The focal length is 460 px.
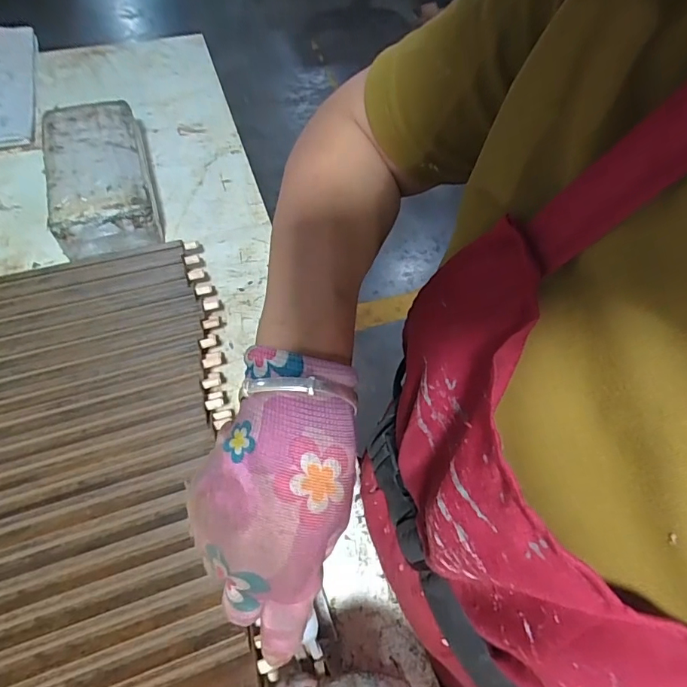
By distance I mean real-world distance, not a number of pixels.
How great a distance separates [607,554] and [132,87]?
86.0 centimetres

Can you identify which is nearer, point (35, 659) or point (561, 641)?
point (561, 641)

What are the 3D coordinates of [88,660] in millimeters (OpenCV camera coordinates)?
(-162, 201, 295)

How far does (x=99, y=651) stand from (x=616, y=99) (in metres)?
0.407

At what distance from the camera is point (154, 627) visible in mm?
308

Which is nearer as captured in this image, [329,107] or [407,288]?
[329,107]

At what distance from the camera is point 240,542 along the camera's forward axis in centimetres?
20.7

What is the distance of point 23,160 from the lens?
61.9 centimetres

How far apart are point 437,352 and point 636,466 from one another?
10.1 centimetres

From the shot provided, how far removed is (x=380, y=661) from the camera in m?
0.349

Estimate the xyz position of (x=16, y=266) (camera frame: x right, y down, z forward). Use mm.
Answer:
(-374, -88, 530)

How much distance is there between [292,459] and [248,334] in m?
0.296

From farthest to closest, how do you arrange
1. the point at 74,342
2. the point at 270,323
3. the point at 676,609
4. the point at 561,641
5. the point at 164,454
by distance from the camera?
the point at 74,342
the point at 164,454
the point at 270,323
the point at 561,641
the point at 676,609

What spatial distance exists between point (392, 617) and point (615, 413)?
11.11 inches

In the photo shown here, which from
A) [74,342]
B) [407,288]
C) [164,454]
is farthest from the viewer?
[407,288]

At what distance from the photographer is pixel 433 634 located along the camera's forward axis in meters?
0.291

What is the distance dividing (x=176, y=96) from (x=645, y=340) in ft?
2.545

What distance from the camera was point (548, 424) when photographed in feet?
0.598

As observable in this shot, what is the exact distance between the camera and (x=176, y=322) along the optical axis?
1.444 ft

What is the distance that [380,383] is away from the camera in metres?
1.414

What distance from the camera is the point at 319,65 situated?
2305 mm

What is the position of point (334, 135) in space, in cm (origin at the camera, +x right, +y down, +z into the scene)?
(-0.6, -13.2, 29.5)

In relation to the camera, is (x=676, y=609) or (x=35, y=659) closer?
(x=676, y=609)
